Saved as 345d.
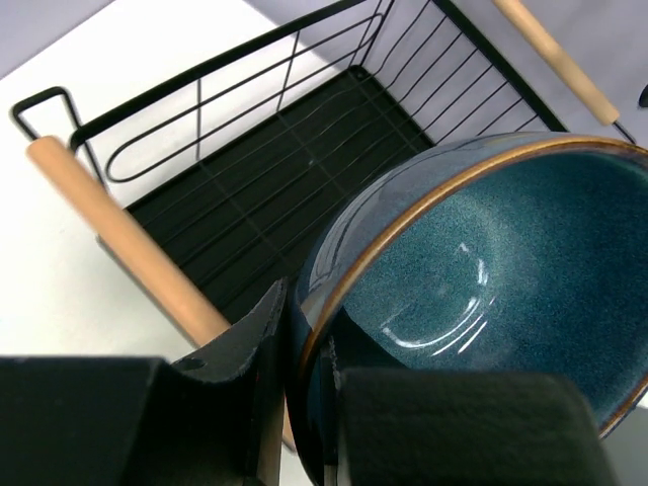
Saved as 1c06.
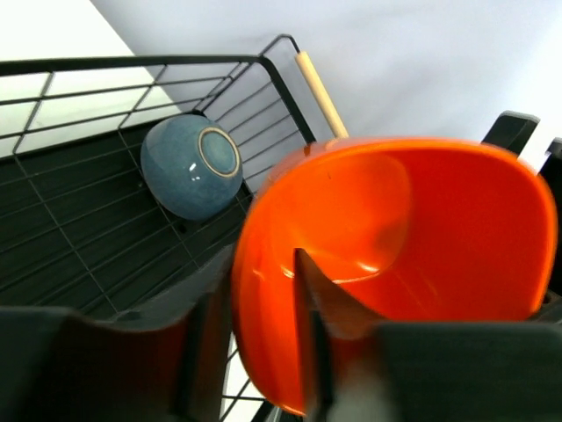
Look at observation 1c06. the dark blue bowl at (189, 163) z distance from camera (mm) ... 402
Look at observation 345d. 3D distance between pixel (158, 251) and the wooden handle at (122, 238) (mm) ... 19
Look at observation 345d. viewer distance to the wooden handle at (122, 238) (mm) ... 205
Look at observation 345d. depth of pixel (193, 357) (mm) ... 78
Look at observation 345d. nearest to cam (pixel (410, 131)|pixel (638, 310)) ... pixel (638, 310)
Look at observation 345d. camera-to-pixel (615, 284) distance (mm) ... 152
